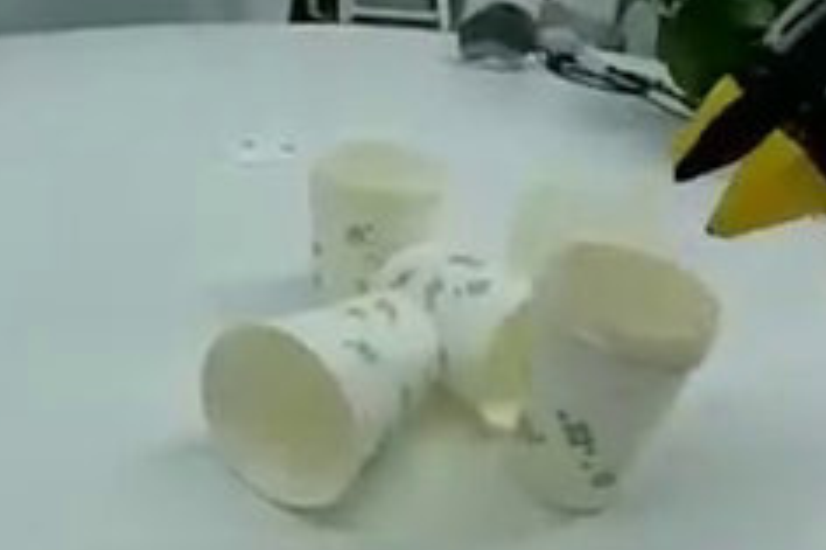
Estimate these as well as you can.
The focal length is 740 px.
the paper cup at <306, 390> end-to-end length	93 mm
